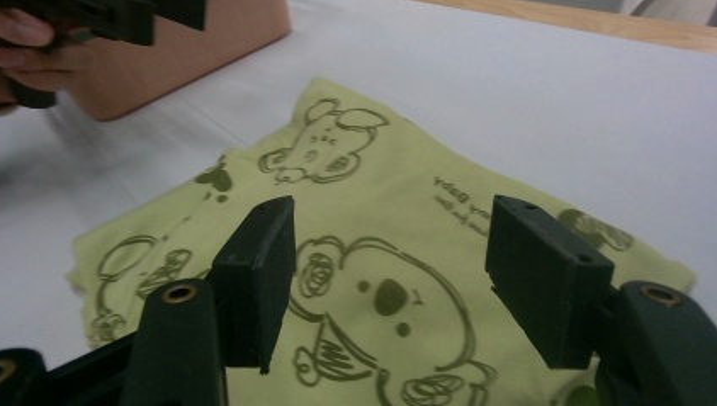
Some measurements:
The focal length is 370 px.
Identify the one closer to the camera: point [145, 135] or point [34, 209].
Of point [145, 135] and point [34, 209], the lower depth value goes to point [34, 209].

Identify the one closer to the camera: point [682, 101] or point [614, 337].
Of point [682, 101] and point [614, 337], the lower depth value goes to point [614, 337].

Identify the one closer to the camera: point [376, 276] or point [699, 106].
Of point [376, 276] and point [699, 106], the lower depth value goes to point [376, 276].

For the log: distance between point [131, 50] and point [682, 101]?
The estimated distance from point [682, 101] to point [131, 50] is 17.7 in.

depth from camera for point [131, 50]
The estimated depth of point [131, 50] from the camera is 13.3 in.

